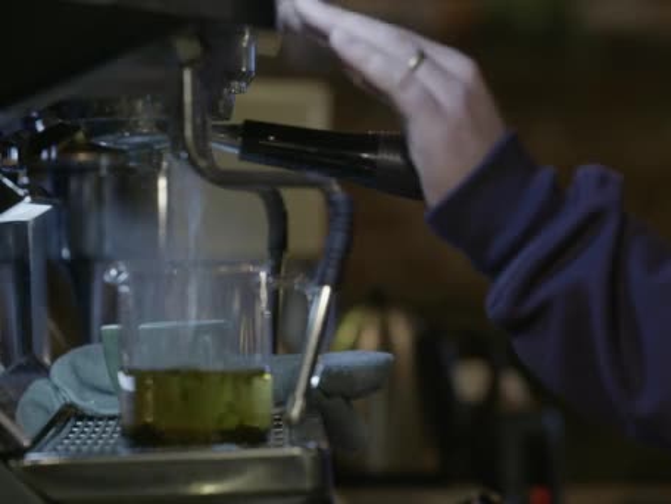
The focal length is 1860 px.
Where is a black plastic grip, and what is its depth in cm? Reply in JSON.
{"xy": [334, 155], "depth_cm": 119.9}
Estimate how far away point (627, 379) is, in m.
1.118
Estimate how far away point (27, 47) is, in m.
1.113
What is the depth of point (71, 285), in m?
1.481
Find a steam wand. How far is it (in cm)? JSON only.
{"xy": [265, 183], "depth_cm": 118.4}
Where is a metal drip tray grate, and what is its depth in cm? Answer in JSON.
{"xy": [114, 444], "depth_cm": 117.2}
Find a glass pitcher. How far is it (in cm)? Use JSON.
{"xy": [196, 351], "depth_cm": 117.3}
